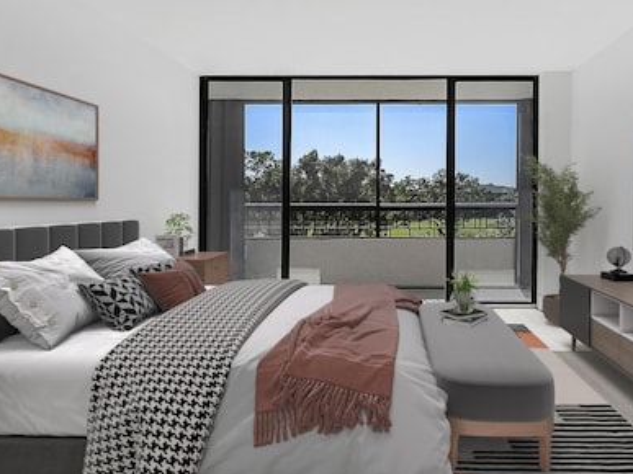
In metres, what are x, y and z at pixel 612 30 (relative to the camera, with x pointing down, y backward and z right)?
(-1.70, -4.08, 2.43)

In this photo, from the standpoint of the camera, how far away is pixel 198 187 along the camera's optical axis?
6148mm

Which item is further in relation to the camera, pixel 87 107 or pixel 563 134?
pixel 563 134

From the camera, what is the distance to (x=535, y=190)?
5714mm

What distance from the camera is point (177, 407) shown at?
2115 millimetres

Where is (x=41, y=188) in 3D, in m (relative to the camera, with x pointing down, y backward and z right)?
(-0.31, -3.61, -1.70)

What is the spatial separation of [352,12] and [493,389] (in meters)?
2.92

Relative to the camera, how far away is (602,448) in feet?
8.16

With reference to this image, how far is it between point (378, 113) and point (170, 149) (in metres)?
2.44

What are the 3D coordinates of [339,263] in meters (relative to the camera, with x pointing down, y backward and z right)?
(0.33, -6.75, 0.31)

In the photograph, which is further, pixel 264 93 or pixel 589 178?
pixel 264 93

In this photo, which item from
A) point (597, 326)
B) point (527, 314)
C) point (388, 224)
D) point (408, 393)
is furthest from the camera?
point (388, 224)

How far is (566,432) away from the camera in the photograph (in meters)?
2.68

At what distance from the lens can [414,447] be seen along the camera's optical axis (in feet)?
6.50

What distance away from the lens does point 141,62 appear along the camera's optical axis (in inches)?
190

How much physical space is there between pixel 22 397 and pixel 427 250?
4965mm

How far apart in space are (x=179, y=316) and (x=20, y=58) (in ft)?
6.45

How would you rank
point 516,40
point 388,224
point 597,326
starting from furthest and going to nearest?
point 388,224, point 516,40, point 597,326

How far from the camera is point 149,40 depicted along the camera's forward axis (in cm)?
487

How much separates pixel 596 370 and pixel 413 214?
3229 millimetres

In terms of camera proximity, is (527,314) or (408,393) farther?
(527,314)

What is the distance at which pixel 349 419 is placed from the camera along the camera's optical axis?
6.62 feet

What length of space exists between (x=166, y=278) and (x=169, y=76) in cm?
289
